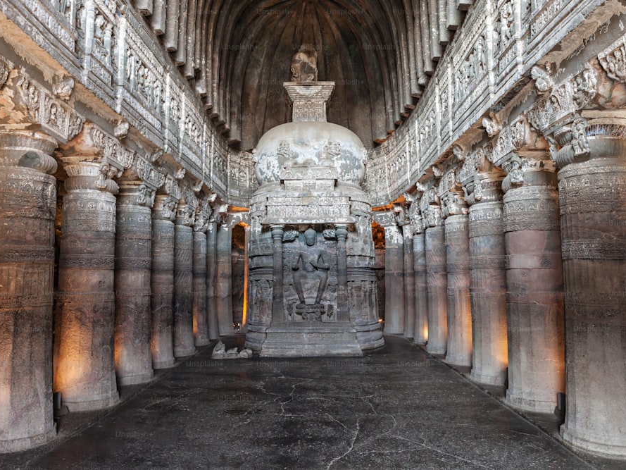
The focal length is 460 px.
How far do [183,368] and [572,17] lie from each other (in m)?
9.48

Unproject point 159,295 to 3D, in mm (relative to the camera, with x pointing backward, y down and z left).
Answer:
(-10528, 1387, 3517)

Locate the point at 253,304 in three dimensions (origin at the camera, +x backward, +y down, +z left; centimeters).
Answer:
(-1262, 191, 162)

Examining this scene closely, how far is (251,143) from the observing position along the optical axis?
18987 millimetres

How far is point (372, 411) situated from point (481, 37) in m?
6.71

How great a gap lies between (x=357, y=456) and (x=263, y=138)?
11094 millimetres

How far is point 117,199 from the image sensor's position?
917 centimetres

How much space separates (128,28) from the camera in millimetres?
8528

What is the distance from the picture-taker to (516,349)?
23.5ft

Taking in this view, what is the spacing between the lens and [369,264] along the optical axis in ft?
42.9

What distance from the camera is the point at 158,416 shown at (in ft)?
22.6

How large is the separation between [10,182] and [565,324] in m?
7.23

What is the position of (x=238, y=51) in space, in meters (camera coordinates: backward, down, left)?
(-17.70, -7.04, 2.87)

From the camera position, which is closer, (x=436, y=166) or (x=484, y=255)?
(x=484, y=255)

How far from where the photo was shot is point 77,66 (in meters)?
6.53

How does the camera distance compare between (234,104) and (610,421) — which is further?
(234,104)

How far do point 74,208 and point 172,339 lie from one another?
14.3 feet

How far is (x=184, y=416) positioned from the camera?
22.5 ft

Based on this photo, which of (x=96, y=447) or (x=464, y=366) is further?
(x=464, y=366)

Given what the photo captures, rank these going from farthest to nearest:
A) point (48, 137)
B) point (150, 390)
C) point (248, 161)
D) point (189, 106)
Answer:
point (248, 161)
point (189, 106)
point (150, 390)
point (48, 137)

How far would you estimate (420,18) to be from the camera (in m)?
12.4

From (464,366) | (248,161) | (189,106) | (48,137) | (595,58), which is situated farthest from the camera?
(248,161)

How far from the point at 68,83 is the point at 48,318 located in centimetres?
318
